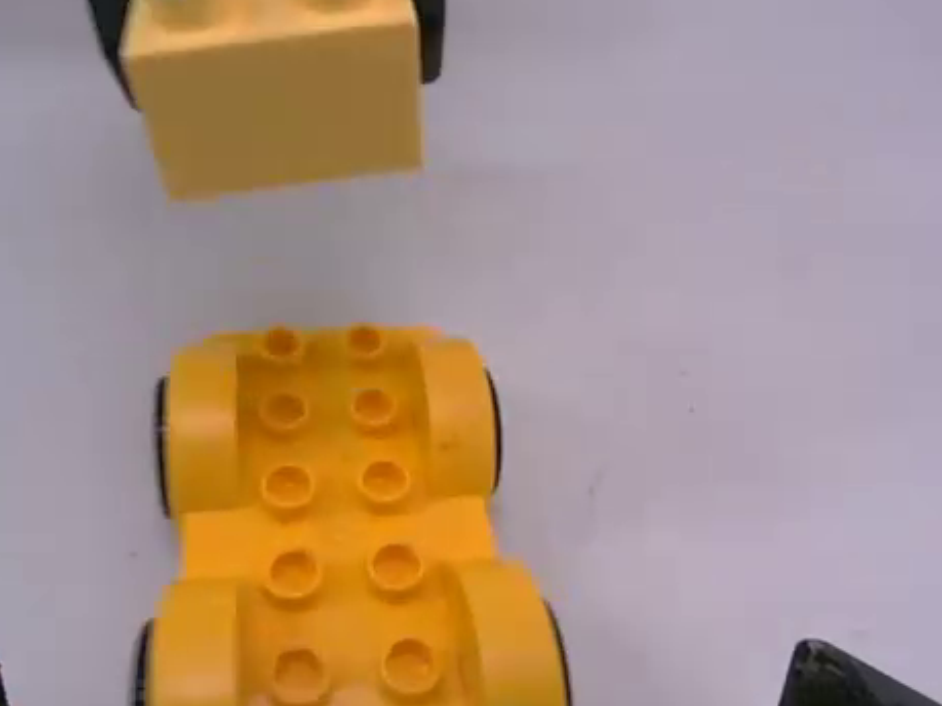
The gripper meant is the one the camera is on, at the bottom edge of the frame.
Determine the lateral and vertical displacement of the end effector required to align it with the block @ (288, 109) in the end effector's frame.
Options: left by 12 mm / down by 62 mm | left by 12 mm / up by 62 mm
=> left by 12 mm / up by 62 mm
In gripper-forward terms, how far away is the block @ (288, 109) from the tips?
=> 26 mm
